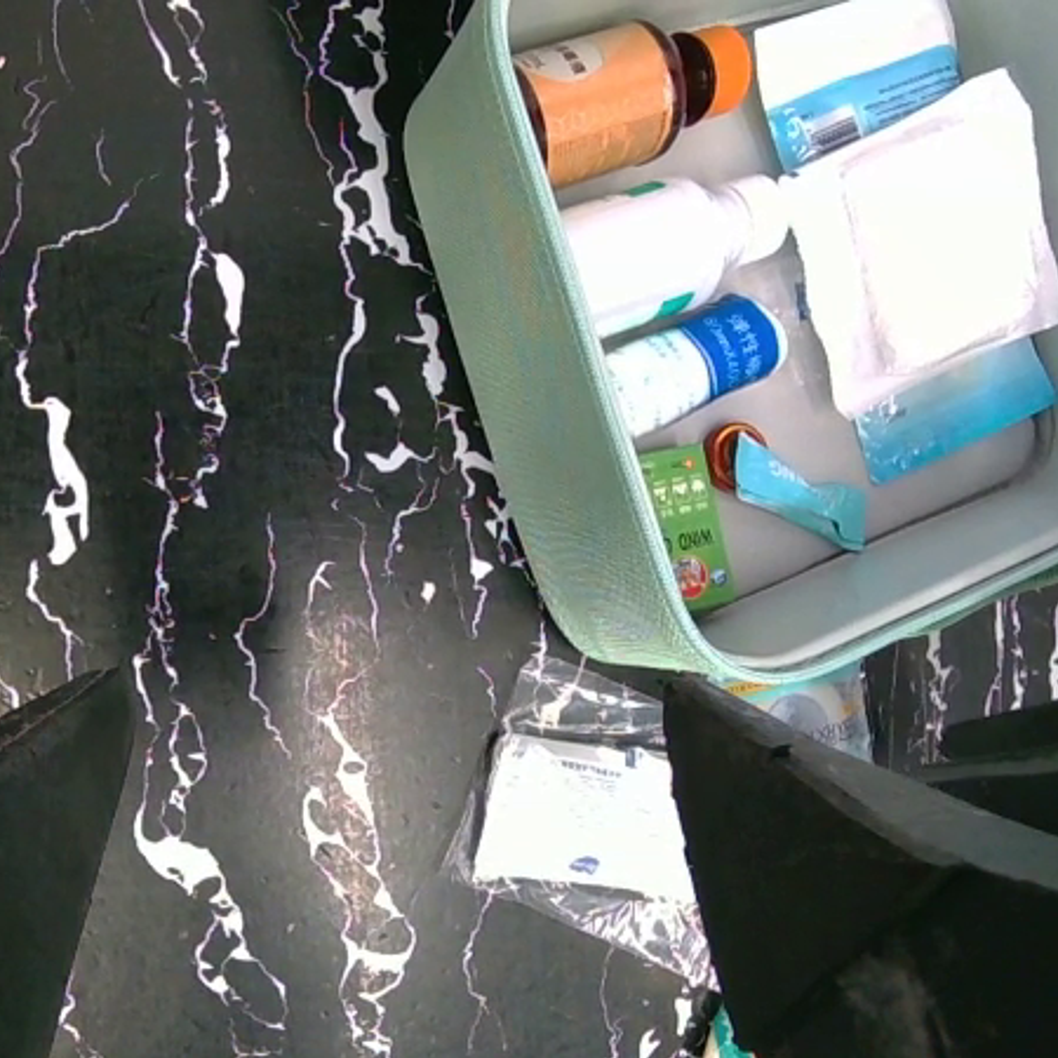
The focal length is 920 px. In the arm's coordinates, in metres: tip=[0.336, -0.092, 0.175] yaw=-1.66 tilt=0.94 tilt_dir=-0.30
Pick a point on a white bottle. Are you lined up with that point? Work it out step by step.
White bottle: pixel (659, 245)
Spot straight below the gripper: (258, 647)
Error right in the image ≈ 0.118 m
Error up in the image ≈ 0.131 m
Image right, in the arm's axes = (cos(yaw), sin(yaw)) = (cos(-1.66), sin(-1.66)) = (-0.089, -0.996)
Image up, in the arm's axes = (-sin(yaw), cos(yaw)) = (0.996, -0.089)
Move = error right × image right + error up × image up = 0.118 × (-0.089, -0.996) + 0.131 × (0.996, -0.089) = (0.120, -0.129) m
Goal = tip + move = (0.336, -0.092) + (0.120, -0.129) = (0.456, -0.221) m
Distance to move = √(0.120² + (-0.129)²) = 0.176 m
Lined up (within 0.02 m)? 0.176 ≥ 0.02, so no
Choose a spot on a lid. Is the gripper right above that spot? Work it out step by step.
Lid: pixel (762, 198)
Spot straight below the gripper: (258, 647)
Error right in the image ≈ 0.161 m
Error up in the image ≈ 0.154 m
Image right, in the arm's axes = (cos(yaw), sin(yaw)) = (cos(-1.66), sin(-1.66)) = (-0.089, -0.996)
Image up, in the arm's axes = (-sin(yaw), cos(yaw)) = (0.996, -0.089)
Move = error right × image right + error up × image up = 0.161 × (-0.089, -0.996) + 0.154 × (0.996, -0.089) = (0.139, -0.174) m
Goal = tip + move = (0.336, -0.092) + (0.139, -0.174) = (0.475, -0.266) m
Distance to move = √(0.139² + (-0.174)²) = 0.223 m
Lined up (within 0.02 m)? 0.223 ≥ 0.02, so no
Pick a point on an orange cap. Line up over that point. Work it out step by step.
Orange cap: pixel (725, 45)
Spot straight below the gripper: (258, 647)
Error right in the image ≈ 0.145 m
Error up in the image ≈ 0.205 m
Image right, in the arm's axes = (cos(yaw), sin(yaw)) = (cos(-1.66), sin(-1.66)) = (-0.089, -0.996)
Image up, in the arm's axes = (-sin(yaw), cos(yaw)) = (0.996, -0.089)
Move = error right × image right + error up × image up = 0.145 × (-0.089, -0.996) + 0.205 × (0.996, -0.089) = (0.191, -0.163) m
Goal = tip + move = (0.336, -0.092) + (0.191, -0.163) = (0.527, -0.255) m
Distance to move = √(0.191² + (-0.163)²) = 0.251 m
Already lined up (within 0.02 m)? 0.251 ≥ 0.02, so no
